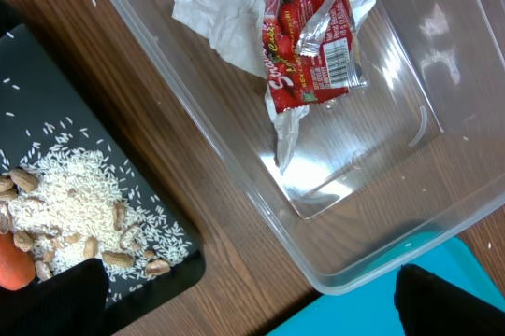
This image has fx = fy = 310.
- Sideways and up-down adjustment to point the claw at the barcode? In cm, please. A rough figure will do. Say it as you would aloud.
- right six centimetres, up six centimetres
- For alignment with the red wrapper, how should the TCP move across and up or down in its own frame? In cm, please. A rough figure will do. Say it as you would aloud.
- right four centimetres, up three centimetres
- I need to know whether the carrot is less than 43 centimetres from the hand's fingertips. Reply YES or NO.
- YES
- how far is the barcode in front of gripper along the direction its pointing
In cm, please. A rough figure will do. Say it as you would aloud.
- sixteen centimetres
